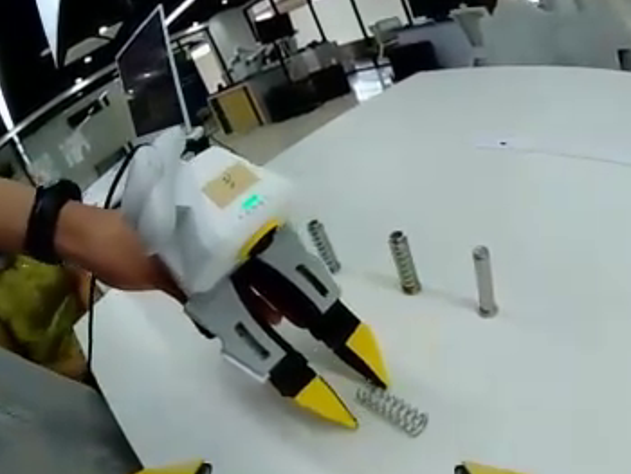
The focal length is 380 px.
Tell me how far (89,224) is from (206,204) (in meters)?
0.12

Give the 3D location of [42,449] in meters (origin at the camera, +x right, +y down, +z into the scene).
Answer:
(-0.295, 0.207, 0.280)

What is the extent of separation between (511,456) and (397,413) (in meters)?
0.08

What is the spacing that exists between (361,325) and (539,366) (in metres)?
0.13

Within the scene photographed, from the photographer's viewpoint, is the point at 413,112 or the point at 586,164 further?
the point at 413,112

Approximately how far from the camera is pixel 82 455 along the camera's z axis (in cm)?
31.6

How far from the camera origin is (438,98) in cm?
82.3

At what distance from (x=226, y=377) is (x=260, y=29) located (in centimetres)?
528.2

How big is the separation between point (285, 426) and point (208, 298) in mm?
116

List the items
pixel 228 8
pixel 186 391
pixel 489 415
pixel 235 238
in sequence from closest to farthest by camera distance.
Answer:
1. pixel 235 238
2. pixel 489 415
3. pixel 186 391
4. pixel 228 8

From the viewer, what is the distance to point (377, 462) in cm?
20.4

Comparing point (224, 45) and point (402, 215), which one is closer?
point (402, 215)

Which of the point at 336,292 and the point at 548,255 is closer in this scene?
the point at 336,292

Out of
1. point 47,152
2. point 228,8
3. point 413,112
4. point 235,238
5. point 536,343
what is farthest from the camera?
point 228,8

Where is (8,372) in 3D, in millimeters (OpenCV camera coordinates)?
(-355, 133, 311)

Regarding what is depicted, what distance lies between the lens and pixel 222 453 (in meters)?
0.25

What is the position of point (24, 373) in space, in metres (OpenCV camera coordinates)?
(-0.346, 0.142, 0.331)

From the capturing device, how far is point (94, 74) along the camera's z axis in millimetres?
4919

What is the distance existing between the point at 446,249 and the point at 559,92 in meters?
0.57

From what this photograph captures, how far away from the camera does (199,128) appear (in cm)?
62.8

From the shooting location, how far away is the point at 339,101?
478.9cm

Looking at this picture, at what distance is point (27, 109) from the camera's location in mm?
4462

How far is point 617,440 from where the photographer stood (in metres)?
0.15
